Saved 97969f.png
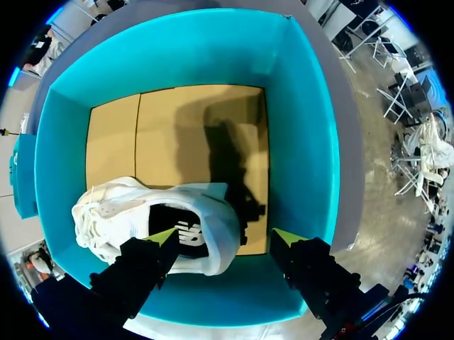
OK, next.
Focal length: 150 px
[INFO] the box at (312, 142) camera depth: 10.1cm.
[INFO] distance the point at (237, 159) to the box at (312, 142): 12.5cm.
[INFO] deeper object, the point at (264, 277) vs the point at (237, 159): The point at (237, 159).
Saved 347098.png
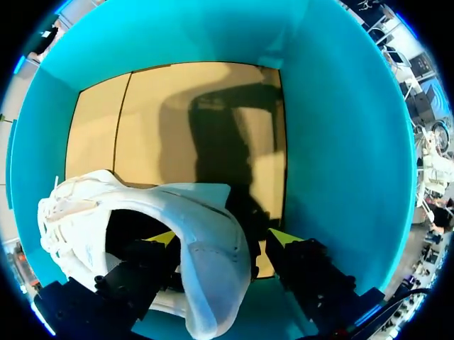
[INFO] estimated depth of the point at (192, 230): 6.2cm.
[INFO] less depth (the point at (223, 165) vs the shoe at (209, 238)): The shoe at (209, 238).
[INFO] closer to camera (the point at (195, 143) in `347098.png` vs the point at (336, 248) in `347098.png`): The point at (336, 248) in `347098.png`.
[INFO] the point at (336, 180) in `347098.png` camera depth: 7.7cm.
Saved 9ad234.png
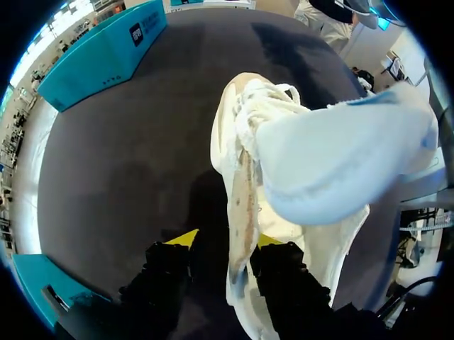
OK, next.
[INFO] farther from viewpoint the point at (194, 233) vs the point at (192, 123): The point at (192, 123).
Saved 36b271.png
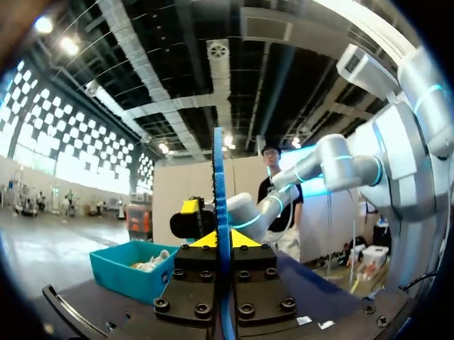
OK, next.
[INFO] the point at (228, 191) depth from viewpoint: 232.3cm.
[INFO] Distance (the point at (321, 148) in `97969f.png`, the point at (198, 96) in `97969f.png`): 19.4cm.
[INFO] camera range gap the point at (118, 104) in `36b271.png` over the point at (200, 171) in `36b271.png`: 244.2cm.
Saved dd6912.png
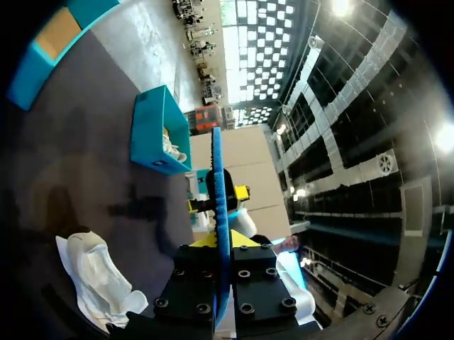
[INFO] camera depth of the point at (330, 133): 439.6cm.
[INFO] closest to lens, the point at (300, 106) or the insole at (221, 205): The insole at (221, 205).
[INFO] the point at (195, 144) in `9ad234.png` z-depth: 18.4cm.
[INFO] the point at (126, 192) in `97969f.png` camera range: 16.0cm.
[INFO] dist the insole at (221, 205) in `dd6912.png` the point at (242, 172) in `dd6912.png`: 243.0cm.
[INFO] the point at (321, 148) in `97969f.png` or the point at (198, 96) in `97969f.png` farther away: The point at (198, 96) in `97969f.png`.
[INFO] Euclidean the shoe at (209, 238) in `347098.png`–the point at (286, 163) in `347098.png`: 12.8cm.
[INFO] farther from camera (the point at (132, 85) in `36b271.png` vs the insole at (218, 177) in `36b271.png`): The point at (132, 85) in `36b271.png`.
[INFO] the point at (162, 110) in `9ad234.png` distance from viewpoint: 19.6cm.
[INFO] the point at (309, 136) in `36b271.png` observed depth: 702.5cm.
